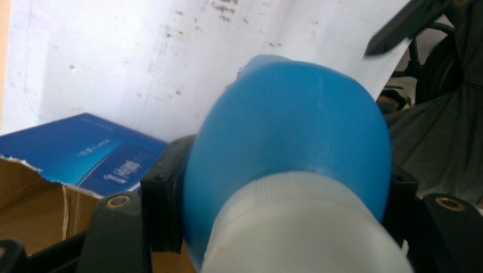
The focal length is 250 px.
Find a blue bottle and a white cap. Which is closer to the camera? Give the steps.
Blue bottle: at (294, 121), depth ≈ 7.5 cm
White cap: at (295, 225), depth ≈ 5.1 cm
Comparison: 5.1 < 7.5
Closer: white cap
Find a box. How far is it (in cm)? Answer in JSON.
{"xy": [75, 159], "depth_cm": 25.5}
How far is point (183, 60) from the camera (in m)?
0.337
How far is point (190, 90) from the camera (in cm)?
35.0
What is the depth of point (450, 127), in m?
0.477
